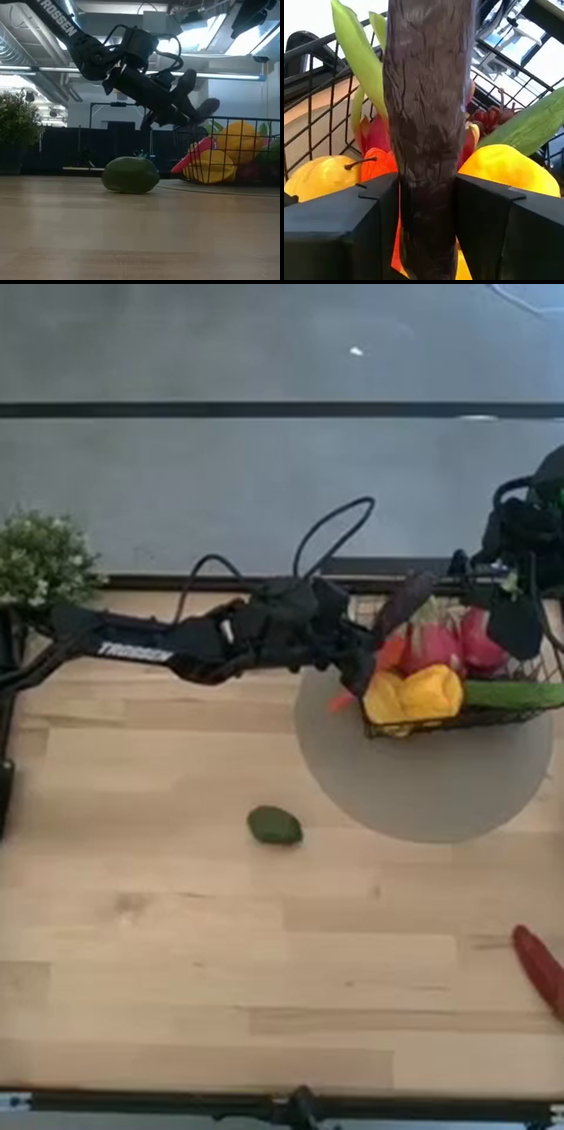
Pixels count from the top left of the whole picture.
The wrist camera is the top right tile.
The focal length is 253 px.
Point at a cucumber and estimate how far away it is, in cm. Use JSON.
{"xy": [541, 117], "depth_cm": 25.4}
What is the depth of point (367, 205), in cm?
6.0
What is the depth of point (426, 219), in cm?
9.6
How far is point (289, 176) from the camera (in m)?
0.23
